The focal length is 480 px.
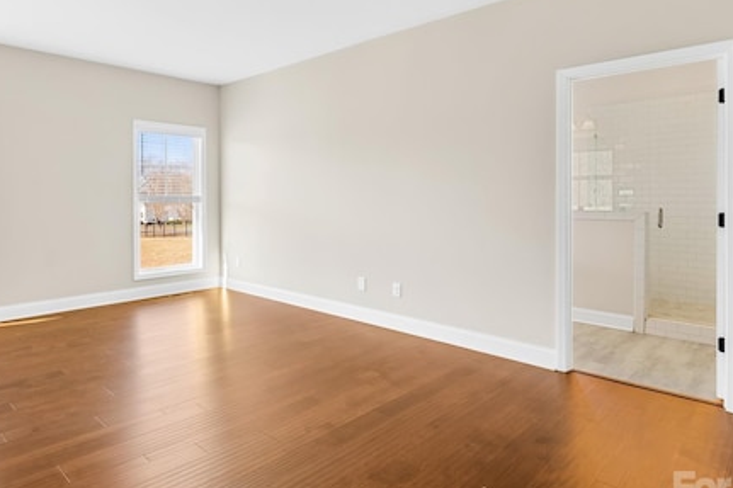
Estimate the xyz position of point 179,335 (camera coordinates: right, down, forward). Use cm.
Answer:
(-166, 80, 409)

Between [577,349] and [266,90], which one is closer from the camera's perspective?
[577,349]

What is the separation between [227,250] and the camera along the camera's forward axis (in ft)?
20.4

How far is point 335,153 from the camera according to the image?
16.1 ft

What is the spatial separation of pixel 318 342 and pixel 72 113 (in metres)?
3.57

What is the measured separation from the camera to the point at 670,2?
10.0ft

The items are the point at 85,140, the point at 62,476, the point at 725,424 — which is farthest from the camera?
the point at 85,140

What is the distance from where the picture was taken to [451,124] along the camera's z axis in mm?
4036

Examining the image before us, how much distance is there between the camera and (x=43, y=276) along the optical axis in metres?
4.60

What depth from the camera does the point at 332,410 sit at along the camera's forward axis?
283 centimetres

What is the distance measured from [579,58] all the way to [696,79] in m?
2.23

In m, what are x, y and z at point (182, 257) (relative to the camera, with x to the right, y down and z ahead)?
(-2.41, 0.17, 6.01)

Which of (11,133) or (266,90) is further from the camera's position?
(266,90)

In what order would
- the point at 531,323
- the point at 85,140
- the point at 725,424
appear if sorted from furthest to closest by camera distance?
1. the point at 85,140
2. the point at 531,323
3. the point at 725,424

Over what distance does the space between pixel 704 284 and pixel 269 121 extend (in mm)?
4869

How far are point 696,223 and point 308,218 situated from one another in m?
3.92

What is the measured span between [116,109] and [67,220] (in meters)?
1.36

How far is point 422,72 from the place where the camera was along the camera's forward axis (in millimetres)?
4169

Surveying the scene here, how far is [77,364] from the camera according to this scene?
3.32 metres

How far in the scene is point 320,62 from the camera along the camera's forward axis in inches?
195

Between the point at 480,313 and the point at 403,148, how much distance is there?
1.56 meters

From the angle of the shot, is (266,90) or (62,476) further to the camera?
(266,90)

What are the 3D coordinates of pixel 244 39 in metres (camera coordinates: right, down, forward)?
(-1.16, -1.94, 4.28)
